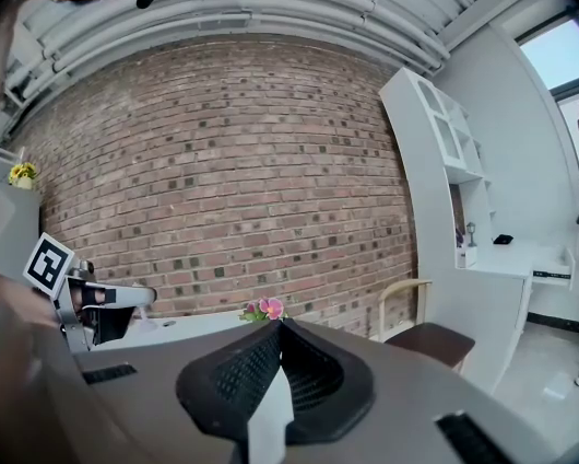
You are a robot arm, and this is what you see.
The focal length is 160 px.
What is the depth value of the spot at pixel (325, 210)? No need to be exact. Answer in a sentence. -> It's about 79 centimetres away.
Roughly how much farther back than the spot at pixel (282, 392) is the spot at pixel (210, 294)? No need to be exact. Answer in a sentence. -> The spot at pixel (210, 294) is farther by 41 centimetres.
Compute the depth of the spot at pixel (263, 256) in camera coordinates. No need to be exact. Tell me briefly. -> 71 centimetres or so.
